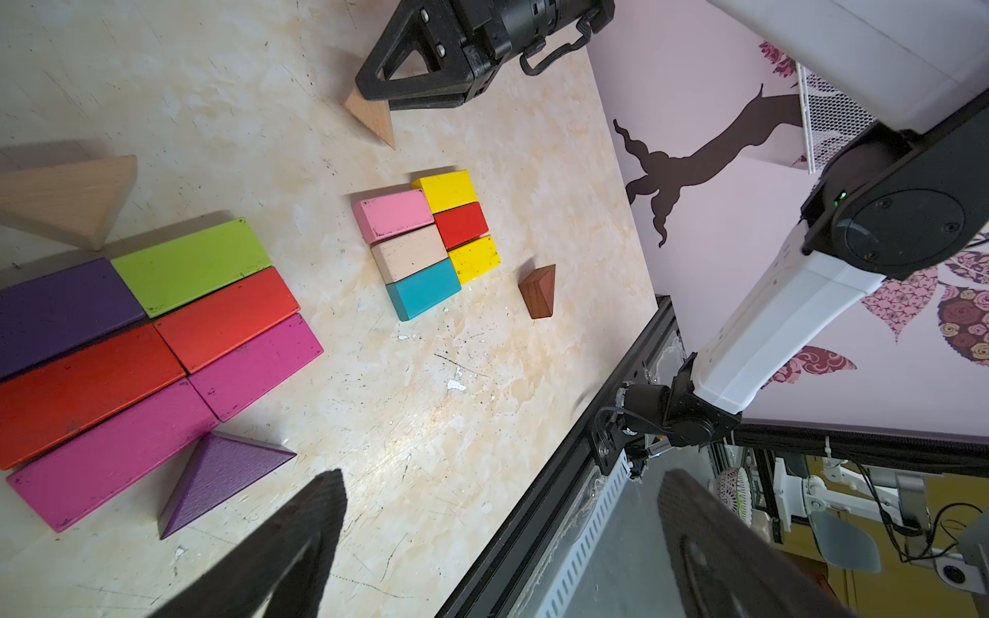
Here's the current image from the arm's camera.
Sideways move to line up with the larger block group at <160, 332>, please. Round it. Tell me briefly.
16 cm to the left.

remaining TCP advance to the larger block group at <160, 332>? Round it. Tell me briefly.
Roughly 8 cm.

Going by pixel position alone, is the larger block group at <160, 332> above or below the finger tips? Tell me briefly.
In the image, the larger block group at <160, 332> is above the finger tips.

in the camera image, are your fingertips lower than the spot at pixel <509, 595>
No.

